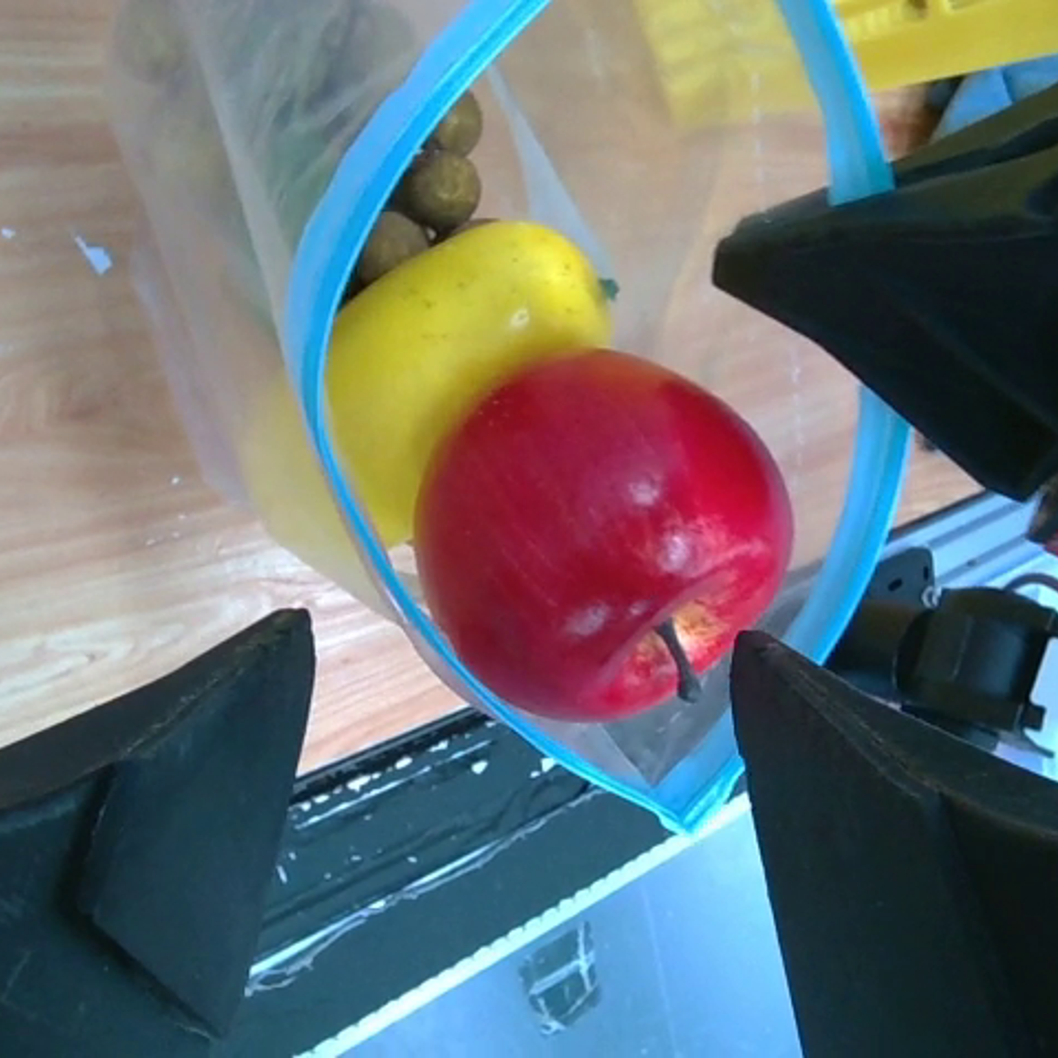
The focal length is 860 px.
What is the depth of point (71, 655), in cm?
32.5
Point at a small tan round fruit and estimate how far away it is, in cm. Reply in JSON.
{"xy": [437, 197], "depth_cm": 21.9}
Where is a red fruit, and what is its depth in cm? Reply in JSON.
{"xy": [600, 505], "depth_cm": 15.6}
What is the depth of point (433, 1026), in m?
0.431
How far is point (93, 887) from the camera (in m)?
0.076
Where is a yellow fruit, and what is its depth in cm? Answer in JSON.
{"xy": [505, 296], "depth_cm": 19.5}
